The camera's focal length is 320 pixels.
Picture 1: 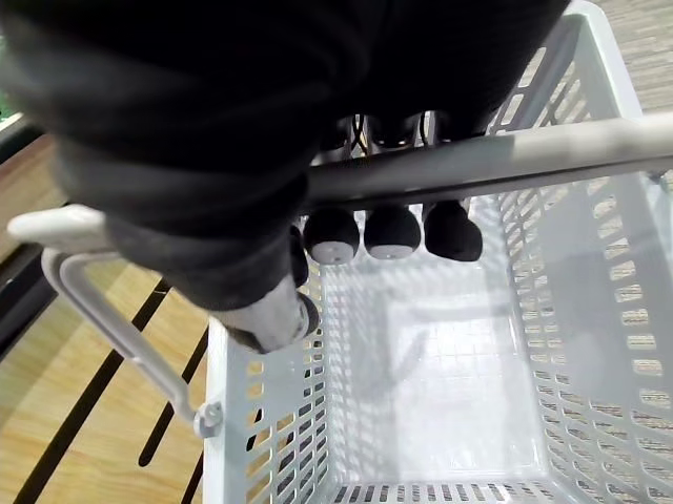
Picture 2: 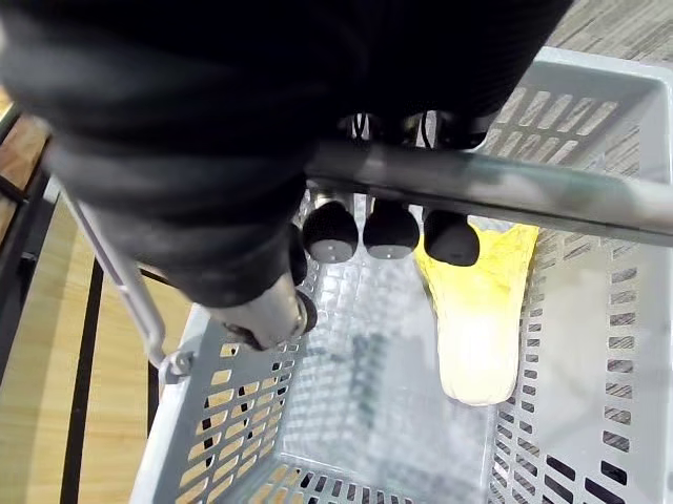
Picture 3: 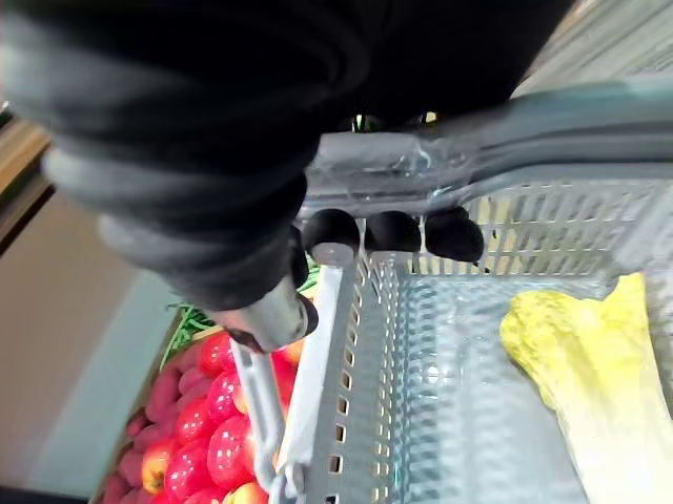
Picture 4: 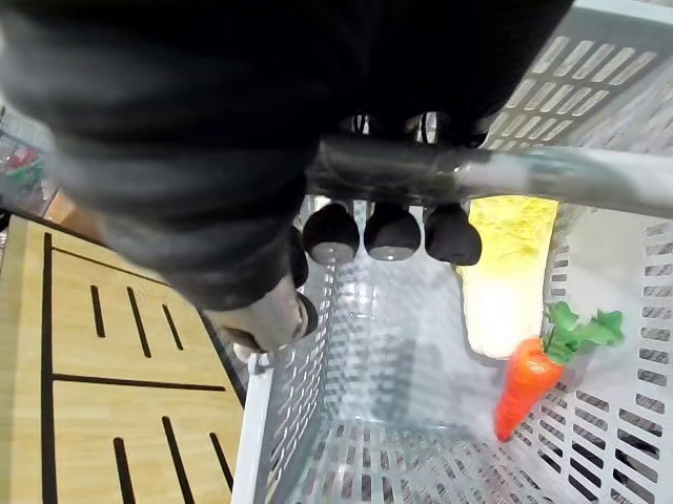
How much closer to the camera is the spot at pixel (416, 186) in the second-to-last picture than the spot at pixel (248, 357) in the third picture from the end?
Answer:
0.13 m
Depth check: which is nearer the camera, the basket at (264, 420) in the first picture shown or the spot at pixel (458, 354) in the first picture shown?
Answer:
the basket at (264, 420) in the first picture shown
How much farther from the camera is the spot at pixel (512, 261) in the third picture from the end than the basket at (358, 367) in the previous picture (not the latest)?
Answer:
0.07 m
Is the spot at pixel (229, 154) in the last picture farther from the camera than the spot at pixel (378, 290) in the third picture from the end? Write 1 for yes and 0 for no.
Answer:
0
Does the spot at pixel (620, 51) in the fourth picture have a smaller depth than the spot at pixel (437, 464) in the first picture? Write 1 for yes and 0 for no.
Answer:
1
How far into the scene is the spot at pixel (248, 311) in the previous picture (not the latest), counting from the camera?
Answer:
0.08 m
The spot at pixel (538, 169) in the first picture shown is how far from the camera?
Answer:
0.08 m
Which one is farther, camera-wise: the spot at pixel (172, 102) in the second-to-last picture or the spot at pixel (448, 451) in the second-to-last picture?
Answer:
the spot at pixel (448, 451) in the second-to-last picture
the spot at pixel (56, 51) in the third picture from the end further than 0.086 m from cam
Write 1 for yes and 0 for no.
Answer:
0
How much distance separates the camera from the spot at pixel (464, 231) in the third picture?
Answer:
0.10 m
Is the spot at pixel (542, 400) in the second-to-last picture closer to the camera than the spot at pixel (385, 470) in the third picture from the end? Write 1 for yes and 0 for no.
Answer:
1
